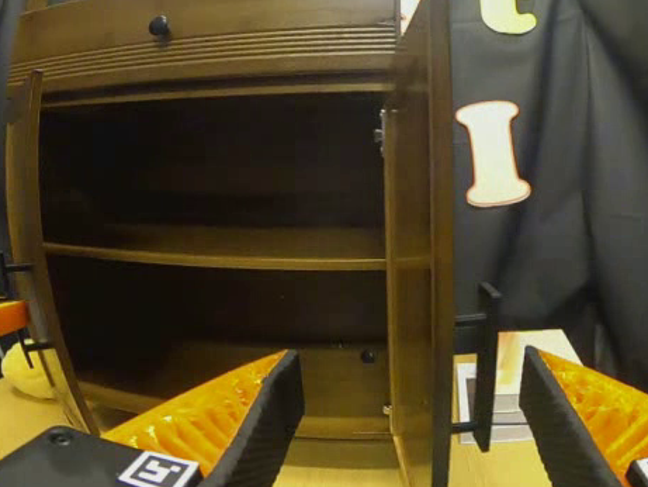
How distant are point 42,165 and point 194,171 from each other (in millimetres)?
317

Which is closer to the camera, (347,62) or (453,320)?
(453,320)

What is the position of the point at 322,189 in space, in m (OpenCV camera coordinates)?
(-0.003, -0.113, 0.833)

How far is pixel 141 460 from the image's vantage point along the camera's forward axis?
82mm

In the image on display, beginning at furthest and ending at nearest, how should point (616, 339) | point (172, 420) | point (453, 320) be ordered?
point (616, 339) > point (453, 320) > point (172, 420)

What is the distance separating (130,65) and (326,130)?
16.26 inches

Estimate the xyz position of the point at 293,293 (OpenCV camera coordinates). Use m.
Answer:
(-0.066, 0.119, 0.934)

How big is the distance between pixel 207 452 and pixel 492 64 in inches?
49.63

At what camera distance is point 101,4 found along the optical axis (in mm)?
473

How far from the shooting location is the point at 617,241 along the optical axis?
0.92 metres

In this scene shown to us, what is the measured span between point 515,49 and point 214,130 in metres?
0.87

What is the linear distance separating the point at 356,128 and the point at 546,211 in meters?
0.65

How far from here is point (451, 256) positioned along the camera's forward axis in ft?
0.69

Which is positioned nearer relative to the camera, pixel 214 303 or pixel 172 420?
pixel 172 420

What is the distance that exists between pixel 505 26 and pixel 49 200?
1240mm

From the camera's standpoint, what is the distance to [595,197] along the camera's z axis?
100.3cm

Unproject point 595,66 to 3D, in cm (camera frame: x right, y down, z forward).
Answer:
(72.0, -52.1, 95.7)

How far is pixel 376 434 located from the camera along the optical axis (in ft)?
1.91

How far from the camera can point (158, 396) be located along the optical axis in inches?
25.46

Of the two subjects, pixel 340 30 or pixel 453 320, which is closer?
pixel 453 320

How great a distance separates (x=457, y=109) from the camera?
109.9 centimetres

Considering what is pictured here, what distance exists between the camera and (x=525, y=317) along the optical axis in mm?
1178

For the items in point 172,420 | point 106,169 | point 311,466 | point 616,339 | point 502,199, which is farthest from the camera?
point 502,199
